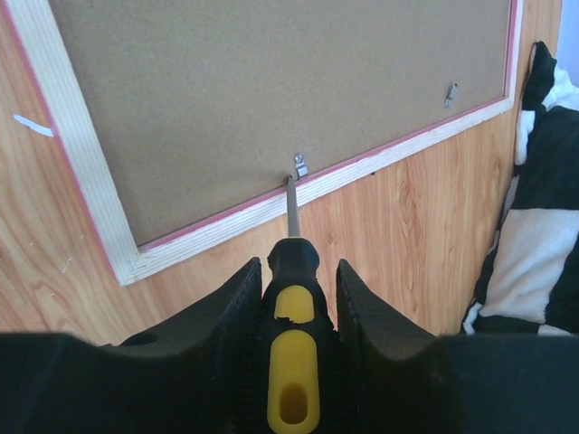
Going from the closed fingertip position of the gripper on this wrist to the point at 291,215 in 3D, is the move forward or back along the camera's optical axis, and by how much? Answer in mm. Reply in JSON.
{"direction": "forward", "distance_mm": 76}

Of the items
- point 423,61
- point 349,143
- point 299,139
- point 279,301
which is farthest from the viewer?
point 423,61

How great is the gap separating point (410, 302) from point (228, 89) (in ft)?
1.035

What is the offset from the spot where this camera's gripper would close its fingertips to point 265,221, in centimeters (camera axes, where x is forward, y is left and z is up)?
(10.7, 1.9, 1.6)

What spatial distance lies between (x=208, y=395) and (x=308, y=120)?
21.8 cm

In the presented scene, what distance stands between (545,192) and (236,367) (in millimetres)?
489

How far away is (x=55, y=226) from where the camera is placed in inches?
7.65

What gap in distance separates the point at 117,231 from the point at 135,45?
8.9 centimetres

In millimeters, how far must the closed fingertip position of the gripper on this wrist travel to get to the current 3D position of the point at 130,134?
110

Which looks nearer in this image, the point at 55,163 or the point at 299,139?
the point at 55,163

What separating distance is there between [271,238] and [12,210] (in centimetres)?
14.9

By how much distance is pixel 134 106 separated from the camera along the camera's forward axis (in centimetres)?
19.2

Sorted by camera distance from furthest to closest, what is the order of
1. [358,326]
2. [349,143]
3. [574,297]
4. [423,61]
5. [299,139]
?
[574,297], [423,61], [349,143], [299,139], [358,326]

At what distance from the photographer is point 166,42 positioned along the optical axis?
19.3 centimetres

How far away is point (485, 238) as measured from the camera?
0.507 metres

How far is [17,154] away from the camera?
0.178 m

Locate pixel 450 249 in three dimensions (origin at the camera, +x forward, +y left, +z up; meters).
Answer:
(0.454, -0.194, -0.038)

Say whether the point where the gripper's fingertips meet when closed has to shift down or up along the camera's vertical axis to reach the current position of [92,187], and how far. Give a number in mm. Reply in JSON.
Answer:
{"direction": "up", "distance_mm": 32}

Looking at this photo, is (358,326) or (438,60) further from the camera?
(438,60)

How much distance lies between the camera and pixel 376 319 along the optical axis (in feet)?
0.282

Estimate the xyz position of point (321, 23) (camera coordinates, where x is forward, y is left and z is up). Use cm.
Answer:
(24.6, -2.1, 12.4)

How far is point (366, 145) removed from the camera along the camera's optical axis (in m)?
0.303

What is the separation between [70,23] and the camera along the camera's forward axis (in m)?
0.167

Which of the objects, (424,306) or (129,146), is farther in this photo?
(424,306)

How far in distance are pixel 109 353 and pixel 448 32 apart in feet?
1.227

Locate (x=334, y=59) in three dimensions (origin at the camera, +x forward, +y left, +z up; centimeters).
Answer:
(26.0, -3.1, 10.7)

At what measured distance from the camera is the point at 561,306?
0.416m
